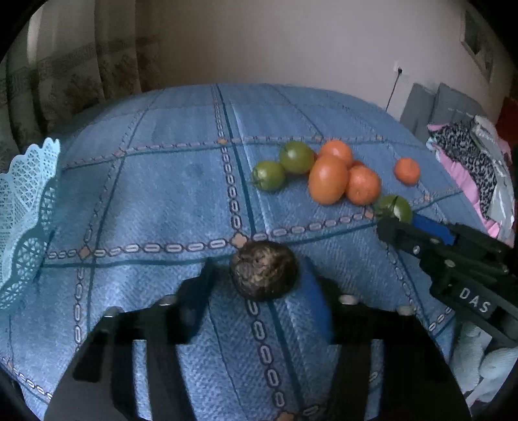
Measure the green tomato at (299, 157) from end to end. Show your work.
Actual size ≈ 3.0 cm
Opposite edges: (279, 154), (314, 160)
Apparent size = sqrt((314 - 279)^2 + (160 - 154)^2) = 36 px
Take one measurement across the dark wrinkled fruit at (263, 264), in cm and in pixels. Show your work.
Actual size ≈ 3.5 cm
Opposite edges: (262, 241), (265, 300)
Apparent size = sqrt((265 - 262)^2 + (300 - 241)^2) = 59 px
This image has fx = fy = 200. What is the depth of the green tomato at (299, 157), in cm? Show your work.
Depth = focal length * actual size / apparent size = 200 * 3.0 / 36 = 16.7 cm
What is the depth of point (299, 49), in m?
0.806
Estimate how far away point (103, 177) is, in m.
0.161
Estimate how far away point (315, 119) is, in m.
0.287
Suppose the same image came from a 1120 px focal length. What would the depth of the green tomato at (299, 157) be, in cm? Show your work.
Depth = focal length * actual size / apparent size = 1120 * 3.0 / 36 = 93.3 cm
